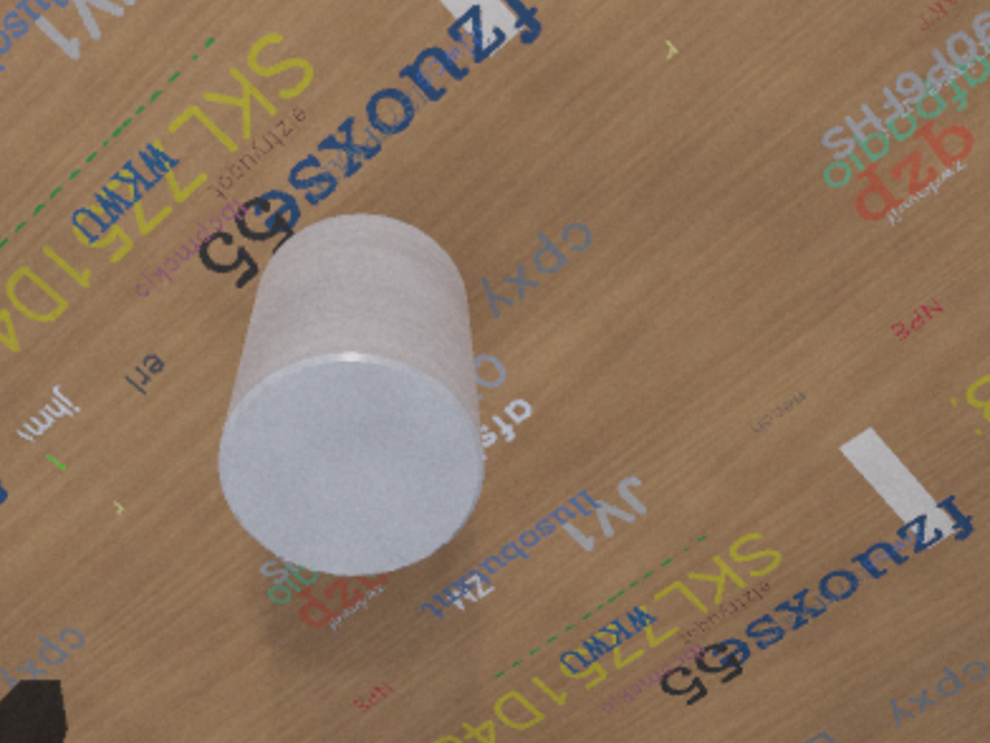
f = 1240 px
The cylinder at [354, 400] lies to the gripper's left.
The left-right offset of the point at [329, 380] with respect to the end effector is 1.1 inches to the left.
